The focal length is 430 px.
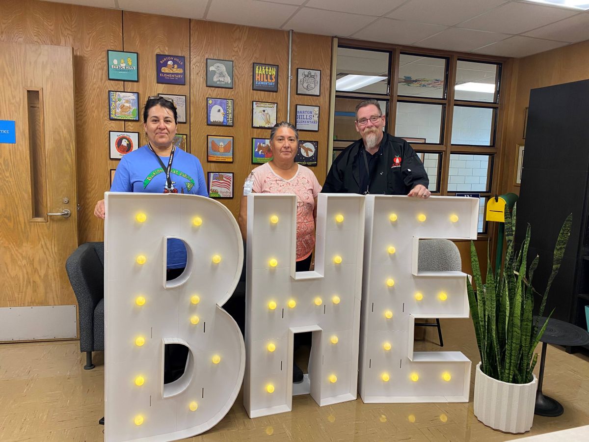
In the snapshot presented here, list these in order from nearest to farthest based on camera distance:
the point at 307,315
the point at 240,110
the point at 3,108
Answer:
the point at 307,315, the point at 3,108, the point at 240,110

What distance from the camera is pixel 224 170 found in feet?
13.1

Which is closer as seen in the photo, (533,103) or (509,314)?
(509,314)

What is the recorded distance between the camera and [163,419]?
2248 mm

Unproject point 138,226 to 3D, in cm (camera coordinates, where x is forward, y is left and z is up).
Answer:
(211, 77, -3)

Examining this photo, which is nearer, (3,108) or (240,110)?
(3,108)

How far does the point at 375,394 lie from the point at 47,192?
2.94m

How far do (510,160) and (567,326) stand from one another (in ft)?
8.62

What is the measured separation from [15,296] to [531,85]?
539 cm

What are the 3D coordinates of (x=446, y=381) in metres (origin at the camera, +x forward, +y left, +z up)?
(2.70, -0.96, -1.01)

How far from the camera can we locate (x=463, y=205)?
8.70 ft

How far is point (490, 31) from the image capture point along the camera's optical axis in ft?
12.8

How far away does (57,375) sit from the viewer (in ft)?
9.61

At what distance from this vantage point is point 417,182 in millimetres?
2857

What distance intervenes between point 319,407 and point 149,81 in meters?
2.96

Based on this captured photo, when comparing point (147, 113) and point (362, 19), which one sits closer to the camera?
point (147, 113)

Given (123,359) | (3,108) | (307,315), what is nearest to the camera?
(123,359)

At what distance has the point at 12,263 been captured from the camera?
11.5ft

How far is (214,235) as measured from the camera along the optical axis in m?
2.26

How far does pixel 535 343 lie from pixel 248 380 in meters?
1.60

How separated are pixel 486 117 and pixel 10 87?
4687mm

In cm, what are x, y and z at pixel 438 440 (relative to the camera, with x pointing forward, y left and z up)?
(227, -76, -116)

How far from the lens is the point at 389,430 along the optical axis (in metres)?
2.34
